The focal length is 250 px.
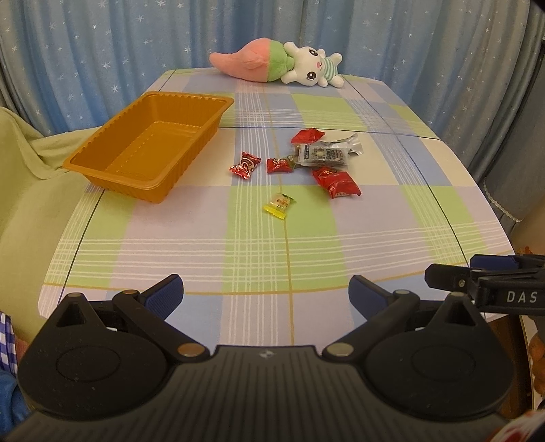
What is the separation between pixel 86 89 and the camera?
786mm

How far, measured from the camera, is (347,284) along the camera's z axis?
0.295 m

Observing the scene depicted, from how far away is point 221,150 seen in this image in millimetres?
444

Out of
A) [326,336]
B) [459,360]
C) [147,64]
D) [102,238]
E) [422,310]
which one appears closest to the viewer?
[459,360]

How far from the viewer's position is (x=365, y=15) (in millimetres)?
637

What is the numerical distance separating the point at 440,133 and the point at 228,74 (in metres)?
1.163

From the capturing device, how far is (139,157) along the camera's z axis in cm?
42.0

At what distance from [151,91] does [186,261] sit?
408mm

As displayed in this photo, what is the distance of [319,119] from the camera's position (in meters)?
0.537

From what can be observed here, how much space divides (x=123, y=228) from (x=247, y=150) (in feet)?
0.836

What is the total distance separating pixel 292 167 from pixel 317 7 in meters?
0.672

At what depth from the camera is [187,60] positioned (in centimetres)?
75.4

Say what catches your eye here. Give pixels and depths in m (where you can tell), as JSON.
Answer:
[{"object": "red twist candy", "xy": [245, 165], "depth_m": 0.397}, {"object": "carrot", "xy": [279, 64], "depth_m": 0.593}, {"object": "small red candy", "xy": [278, 165], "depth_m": 0.406}, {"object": "green sofa cover", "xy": [30, 190]}, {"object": "checked tablecloth", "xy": [273, 255], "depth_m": 0.315}, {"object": "red packet", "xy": [337, 183], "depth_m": 0.364}]

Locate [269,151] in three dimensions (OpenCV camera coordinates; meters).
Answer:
(-0.005, -0.127, 0.450)

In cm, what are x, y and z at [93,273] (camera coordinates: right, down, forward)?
(-23.7, 7.1, 27.1)

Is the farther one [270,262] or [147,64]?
[147,64]

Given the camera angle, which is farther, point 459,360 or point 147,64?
point 147,64

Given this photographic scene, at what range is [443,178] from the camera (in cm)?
44.6
